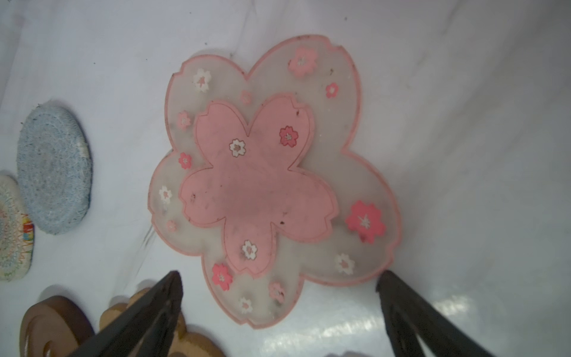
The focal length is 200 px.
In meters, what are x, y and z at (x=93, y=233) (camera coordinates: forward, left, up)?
(0.169, 0.155, -0.051)

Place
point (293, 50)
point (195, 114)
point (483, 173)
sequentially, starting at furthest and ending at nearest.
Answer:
point (195, 114) → point (293, 50) → point (483, 173)

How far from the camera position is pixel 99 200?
0.16 meters

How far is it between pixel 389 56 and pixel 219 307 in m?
0.16

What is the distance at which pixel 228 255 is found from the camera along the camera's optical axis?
0.12 metres

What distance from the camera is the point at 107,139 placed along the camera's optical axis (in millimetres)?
158

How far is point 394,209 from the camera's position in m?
0.09

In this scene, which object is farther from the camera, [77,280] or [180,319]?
[77,280]

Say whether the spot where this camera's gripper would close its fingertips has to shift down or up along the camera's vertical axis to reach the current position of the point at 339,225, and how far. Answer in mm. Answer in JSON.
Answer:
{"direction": "up", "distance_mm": 24}

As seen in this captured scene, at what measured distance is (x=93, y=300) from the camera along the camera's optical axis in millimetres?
172

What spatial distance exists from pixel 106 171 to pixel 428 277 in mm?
220

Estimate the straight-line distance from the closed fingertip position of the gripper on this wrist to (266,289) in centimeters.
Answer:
2.7

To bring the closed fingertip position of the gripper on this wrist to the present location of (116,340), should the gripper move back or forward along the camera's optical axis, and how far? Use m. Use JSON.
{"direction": "back", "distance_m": 0.035}

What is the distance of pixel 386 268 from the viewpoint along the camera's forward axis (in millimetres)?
95

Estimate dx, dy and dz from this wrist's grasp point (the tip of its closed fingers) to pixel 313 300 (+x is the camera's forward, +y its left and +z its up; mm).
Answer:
(13, -20, -16)

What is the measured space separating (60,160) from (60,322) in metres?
0.13

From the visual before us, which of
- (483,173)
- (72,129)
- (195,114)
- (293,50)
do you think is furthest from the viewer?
(72,129)

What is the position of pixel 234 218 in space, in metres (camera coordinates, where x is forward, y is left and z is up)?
(0.122, 0.027, -0.028)

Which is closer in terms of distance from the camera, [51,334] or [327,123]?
[327,123]

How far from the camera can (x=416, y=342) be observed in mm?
77

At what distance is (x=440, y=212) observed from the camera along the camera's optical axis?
87 millimetres

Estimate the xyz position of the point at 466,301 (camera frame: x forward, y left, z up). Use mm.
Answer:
(86, -81, -53)

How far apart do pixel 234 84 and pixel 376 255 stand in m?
0.12

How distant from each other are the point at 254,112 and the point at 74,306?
0.23m

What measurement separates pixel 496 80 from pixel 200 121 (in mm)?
145

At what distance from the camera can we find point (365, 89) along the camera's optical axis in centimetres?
9.6

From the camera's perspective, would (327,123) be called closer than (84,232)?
Yes
